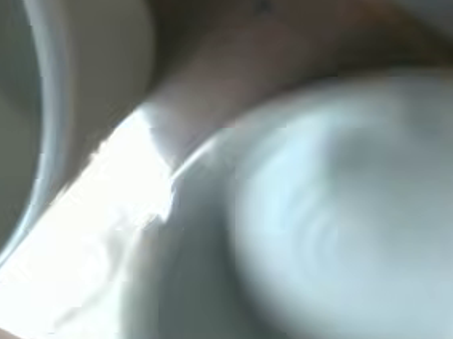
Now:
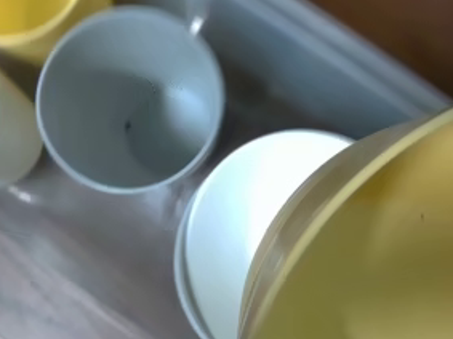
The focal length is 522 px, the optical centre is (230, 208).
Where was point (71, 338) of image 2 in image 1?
out of view
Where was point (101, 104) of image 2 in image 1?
out of view
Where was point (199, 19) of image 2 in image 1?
out of view
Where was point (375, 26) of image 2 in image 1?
out of view
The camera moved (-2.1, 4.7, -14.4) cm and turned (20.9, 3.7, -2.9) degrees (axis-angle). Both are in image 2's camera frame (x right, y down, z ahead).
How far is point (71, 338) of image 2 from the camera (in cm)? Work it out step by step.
Match in image 1: out of view, so can't triangulate
Estimated depth: about 30.5 cm
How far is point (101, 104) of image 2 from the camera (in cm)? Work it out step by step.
Match in image 1: out of view, so can't triangulate
Estimated depth: about 26.3 cm
